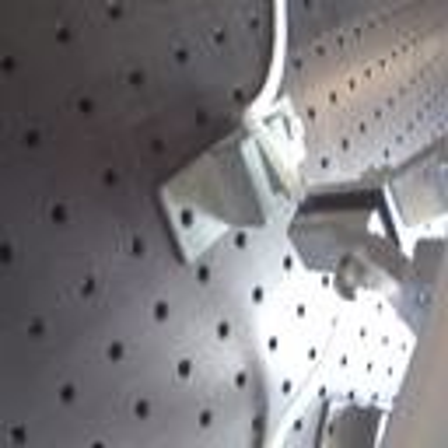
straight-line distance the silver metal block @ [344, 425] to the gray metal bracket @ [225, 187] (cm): 15.8
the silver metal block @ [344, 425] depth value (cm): 23.2
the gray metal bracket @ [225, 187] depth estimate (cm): 16.4
